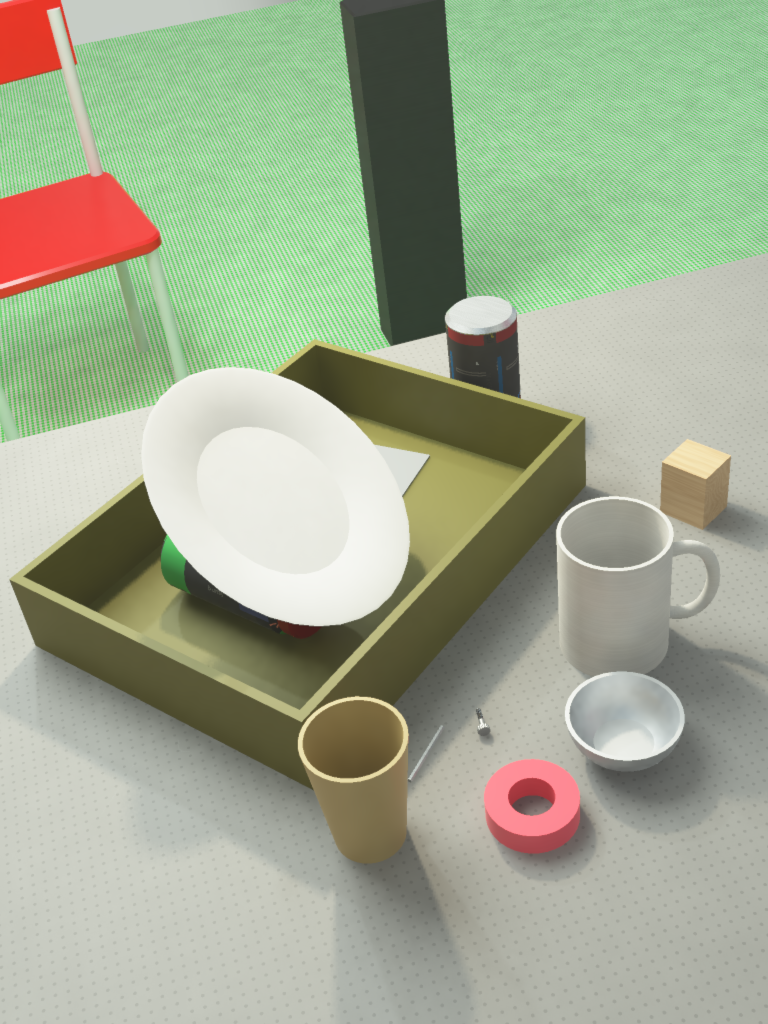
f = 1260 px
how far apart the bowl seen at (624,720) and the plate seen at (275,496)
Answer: 0.319 meters.
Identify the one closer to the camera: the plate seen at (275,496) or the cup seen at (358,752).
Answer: The cup.
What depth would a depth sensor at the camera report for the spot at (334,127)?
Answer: 4.066 meters.
